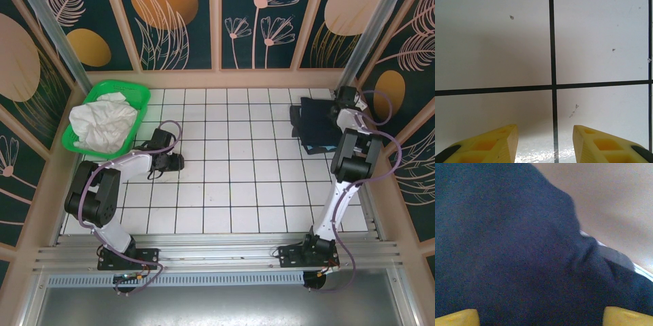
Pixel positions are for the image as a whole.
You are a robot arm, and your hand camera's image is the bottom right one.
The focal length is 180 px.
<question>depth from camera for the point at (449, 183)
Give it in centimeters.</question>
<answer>The camera is 12.9 centimeters from the point at (449, 183).</answer>
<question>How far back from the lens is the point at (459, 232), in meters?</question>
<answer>The camera is 0.116 meters from the point at (459, 232).</answer>
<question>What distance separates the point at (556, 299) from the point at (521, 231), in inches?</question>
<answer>Roughly 1.9 inches.</answer>
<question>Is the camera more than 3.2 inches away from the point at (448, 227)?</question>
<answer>Yes</answer>
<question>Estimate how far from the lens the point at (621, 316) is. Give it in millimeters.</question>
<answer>It's 77 millimeters away.</answer>
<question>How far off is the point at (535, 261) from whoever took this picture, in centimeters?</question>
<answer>I'd say 11.0 centimeters.</answer>
